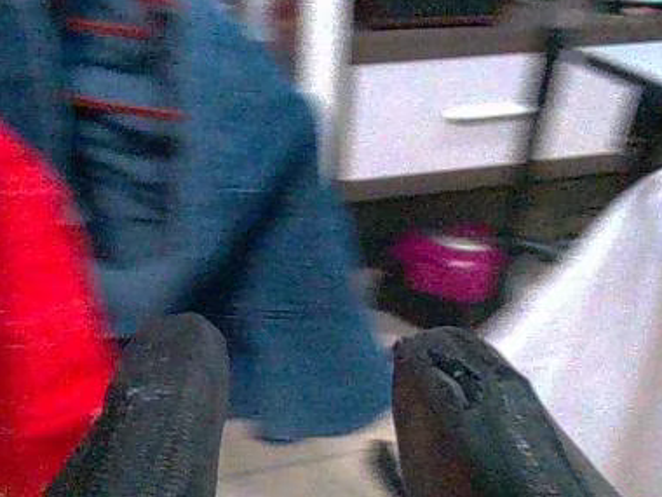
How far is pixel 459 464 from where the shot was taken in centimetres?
7.3

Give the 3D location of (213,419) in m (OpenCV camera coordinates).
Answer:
(-0.013, 0.019, 0.076)

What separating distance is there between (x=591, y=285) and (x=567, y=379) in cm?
5.6

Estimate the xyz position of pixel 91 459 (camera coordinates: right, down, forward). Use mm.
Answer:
(-22, 20, 64)

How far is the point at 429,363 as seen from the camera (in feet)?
0.278

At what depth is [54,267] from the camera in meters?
0.411

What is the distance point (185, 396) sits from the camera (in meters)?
0.073

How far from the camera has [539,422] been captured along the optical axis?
0.072 metres

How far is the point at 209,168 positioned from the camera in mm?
465

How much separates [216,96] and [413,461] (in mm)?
400

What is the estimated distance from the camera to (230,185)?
47.6cm

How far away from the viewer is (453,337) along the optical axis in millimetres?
88

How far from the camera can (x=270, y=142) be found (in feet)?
1.568

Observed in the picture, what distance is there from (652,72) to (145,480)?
2.562 ft

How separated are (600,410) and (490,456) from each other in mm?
369

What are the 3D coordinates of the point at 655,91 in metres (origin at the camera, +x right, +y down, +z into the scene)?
(0.303, -0.146, 0.716)

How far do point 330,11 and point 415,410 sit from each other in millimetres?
1081
